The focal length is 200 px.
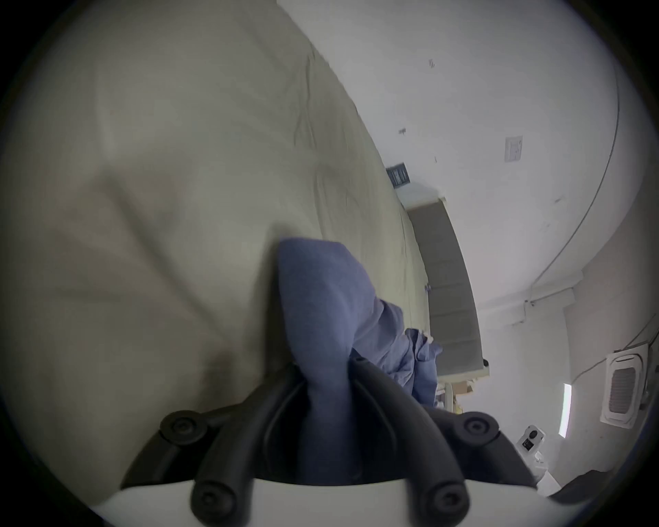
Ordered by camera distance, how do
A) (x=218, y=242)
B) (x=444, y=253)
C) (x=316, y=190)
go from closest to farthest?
(x=218, y=242), (x=316, y=190), (x=444, y=253)

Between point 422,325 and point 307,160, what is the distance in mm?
764

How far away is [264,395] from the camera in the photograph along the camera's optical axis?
0.06 meters

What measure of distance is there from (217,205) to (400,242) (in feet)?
2.01

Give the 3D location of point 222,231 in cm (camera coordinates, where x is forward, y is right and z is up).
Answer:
(8.6, -5.3, 1.6)

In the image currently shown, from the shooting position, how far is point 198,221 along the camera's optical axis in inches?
2.92

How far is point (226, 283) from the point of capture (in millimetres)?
85

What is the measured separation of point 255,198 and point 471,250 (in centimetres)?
221.0

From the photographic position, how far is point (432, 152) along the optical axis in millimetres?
987

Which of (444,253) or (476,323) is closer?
(476,323)

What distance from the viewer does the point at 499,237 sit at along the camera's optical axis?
4.895ft

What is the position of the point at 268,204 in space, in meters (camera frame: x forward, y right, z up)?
(0.121, -0.040, 0.039)

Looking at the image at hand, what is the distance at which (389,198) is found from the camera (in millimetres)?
687

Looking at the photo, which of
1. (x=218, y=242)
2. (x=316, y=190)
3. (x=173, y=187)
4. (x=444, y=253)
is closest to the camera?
(x=173, y=187)

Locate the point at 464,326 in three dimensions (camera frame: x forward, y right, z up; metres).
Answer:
(0.837, 0.710, -0.331)

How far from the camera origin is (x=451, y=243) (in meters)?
1.07

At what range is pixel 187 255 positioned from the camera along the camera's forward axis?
0.07m

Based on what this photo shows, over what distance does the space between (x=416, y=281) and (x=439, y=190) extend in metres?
0.91

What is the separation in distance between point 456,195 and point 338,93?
1.25 m

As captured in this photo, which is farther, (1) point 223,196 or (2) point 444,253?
(2) point 444,253

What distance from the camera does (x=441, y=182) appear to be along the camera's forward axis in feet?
3.88

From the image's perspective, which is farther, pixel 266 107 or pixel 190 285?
pixel 266 107

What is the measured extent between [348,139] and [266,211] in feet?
1.14
